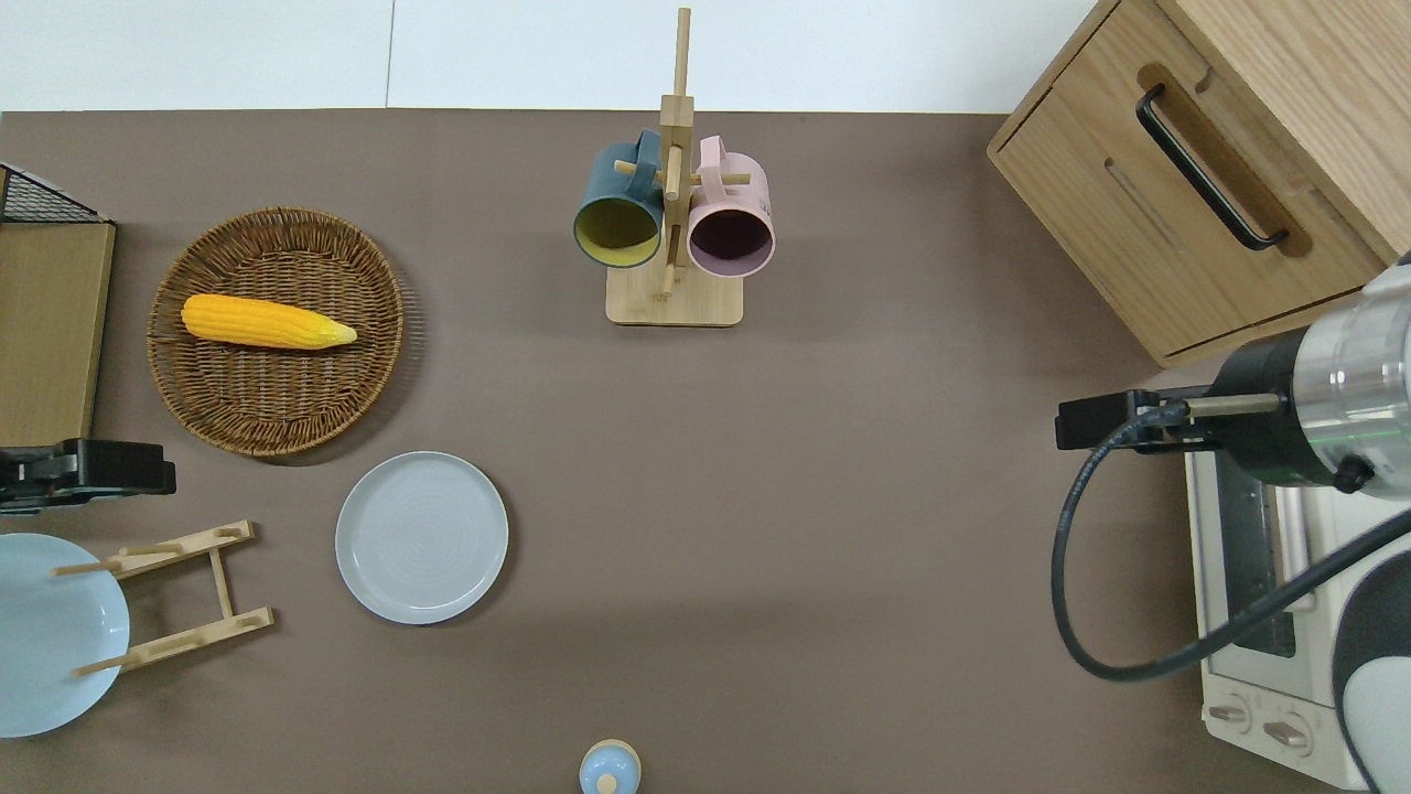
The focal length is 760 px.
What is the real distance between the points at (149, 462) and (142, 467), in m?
0.004
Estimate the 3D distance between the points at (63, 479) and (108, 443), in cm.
2.9
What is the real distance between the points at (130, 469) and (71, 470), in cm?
3.3
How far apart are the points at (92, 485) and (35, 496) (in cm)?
4.5
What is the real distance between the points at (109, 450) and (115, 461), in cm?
0.7
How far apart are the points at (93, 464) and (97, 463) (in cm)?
0.2
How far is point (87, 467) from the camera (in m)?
0.409
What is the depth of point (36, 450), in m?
0.427
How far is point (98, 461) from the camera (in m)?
0.416
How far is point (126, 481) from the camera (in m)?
0.431
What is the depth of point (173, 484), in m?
0.490
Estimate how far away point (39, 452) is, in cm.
42.7
